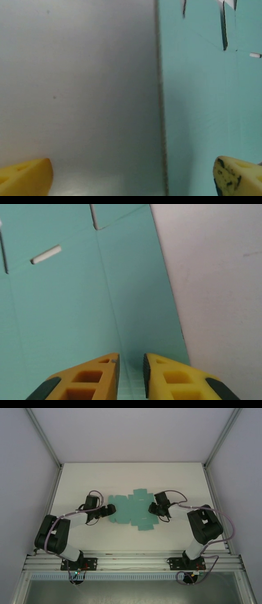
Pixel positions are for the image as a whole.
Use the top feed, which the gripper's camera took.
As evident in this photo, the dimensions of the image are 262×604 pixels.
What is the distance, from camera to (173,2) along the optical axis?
0.480ft

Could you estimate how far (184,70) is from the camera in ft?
0.501

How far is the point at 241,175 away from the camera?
7.0 cm

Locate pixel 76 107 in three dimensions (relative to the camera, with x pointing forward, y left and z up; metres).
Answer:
(0.103, 0.032, -0.006)

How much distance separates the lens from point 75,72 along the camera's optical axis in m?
0.103

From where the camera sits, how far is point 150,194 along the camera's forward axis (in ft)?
0.431

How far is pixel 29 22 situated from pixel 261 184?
0.412 ft

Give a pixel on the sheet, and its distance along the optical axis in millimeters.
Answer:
(202, 105), 167 millimeters

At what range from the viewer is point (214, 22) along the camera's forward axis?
0.586ft

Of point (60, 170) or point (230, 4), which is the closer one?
point (60, 170)

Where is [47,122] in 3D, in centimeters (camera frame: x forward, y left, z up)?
(9.4, 4.5, -1.3)

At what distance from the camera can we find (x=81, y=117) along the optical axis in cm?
10.4

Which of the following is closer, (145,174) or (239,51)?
(145,174)

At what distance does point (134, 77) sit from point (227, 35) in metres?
0.135

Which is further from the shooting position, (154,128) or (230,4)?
(230,4)

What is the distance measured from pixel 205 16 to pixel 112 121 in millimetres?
138

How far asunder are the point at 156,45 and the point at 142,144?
0.076m

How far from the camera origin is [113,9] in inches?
4.64
